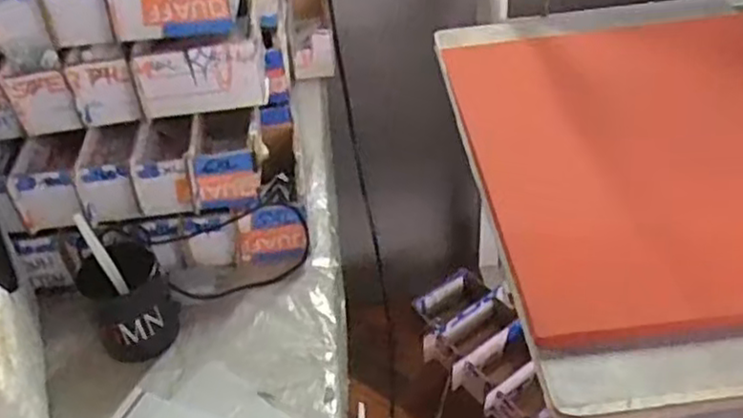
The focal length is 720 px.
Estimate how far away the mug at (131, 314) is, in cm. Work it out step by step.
Opposite edges: (106, 246), (161, 354)
Physical size ~ 12.4 cm
Size in pixels = sqrt((161 - 106)**2 + (354 - 246)**2) = 121 px
Distance from the camera = focal length * physical size / size in pixels = 720 * 12.4 / 121 = 73.8 cm
